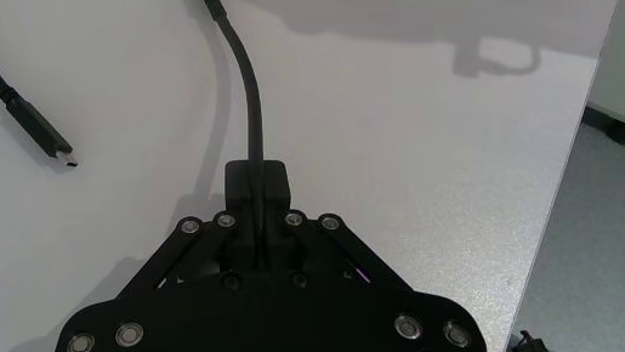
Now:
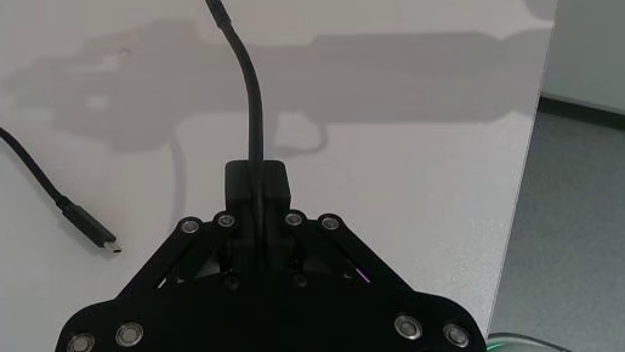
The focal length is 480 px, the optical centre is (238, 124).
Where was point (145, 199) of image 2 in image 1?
[115, 106]
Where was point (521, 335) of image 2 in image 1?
hidden
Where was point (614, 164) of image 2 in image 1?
[570, 155]
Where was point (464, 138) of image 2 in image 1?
[508, 93]
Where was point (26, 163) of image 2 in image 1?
out of view
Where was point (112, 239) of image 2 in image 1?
[67, 150]
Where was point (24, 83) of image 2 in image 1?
out of view
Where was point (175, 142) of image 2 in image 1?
[161, 43]
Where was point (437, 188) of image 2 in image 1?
[471, 146]
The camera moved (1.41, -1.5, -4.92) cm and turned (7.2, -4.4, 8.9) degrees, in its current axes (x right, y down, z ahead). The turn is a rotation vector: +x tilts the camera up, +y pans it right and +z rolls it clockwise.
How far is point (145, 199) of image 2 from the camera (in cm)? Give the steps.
Match in image 1: (115, 106)
Lens distortion: small
With the camera's turn undone = (115, 106) rotated by (-7.2, 4.4, -8.9) degrees = (156, 182)
Parallax in y = 182 - 199 = -17 px
Pixels from centre = 182 - 124 = 58 px
Depth = (focal length × move down - pixels from centre × move ahead) / parallax = (480 × (-1.5) - 58 × (-4.92)) / (-17) = (-720 - (-285.36)) / (-17) = -434.64 / (-17) = 25.6 cm
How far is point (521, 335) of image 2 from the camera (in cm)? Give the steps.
Match in image 1: hidden, so can't triangulate
Estimated depth ≈ 96.9 cm
